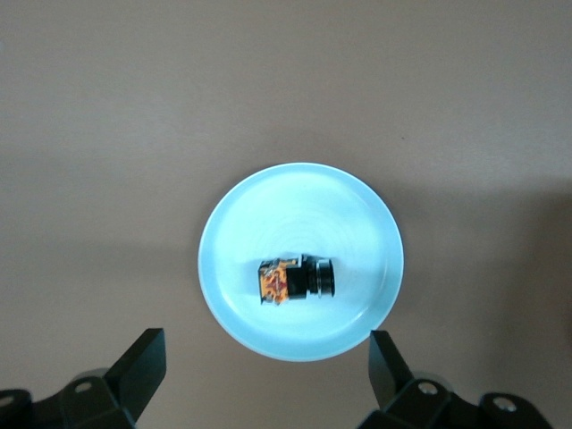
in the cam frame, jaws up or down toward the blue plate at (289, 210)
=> up
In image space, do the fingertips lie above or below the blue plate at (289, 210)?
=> below
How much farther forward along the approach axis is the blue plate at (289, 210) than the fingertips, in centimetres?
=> about 16.2 cm
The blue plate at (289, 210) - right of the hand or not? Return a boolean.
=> true
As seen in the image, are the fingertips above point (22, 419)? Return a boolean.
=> true
